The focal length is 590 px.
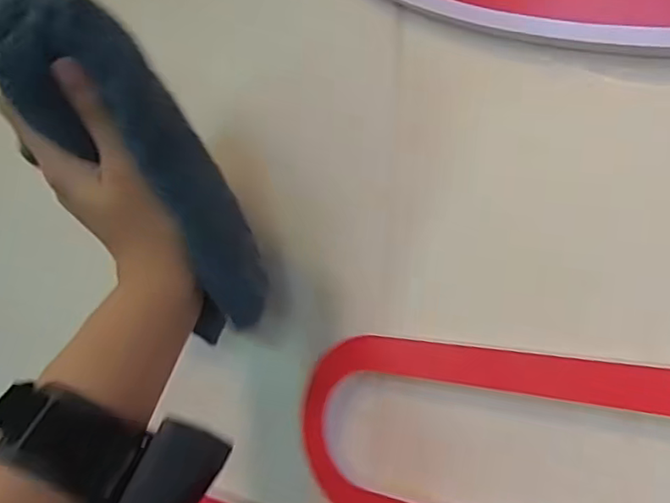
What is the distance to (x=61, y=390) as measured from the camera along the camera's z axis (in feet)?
0.922

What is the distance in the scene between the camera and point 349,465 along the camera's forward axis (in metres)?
0.324

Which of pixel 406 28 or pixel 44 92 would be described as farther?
pixel 406 28

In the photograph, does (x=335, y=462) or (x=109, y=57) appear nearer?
(x=109, y=57)

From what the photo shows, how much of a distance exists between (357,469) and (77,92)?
23.3 centimetres

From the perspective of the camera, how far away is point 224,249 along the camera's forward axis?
0.310 meters

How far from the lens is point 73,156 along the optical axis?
1.002 ft

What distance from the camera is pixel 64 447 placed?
0.280 m

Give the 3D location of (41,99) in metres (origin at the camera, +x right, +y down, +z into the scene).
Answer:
(-0.132, -0.070, 0.290)

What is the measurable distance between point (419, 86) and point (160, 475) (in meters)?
0.237

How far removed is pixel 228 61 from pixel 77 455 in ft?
4.647

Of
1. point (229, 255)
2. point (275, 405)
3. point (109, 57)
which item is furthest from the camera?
point (275, 405)

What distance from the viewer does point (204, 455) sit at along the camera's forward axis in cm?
29.0

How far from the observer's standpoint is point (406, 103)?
334 mm

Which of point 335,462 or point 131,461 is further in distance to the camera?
point 335,462

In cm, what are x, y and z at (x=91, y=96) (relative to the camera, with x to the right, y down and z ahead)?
(-10.8, -7.1, 28.6)

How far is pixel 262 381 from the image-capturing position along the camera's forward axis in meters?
0.397

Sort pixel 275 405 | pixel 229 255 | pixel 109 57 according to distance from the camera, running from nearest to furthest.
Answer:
pixel 109 57 < pixel 229 255 < pixel 275 405

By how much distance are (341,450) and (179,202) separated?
0.513ft

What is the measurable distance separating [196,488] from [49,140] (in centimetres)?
17.9

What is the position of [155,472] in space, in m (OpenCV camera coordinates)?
(-0.080, 0.101, 0.283)

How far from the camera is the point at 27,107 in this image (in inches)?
11.45
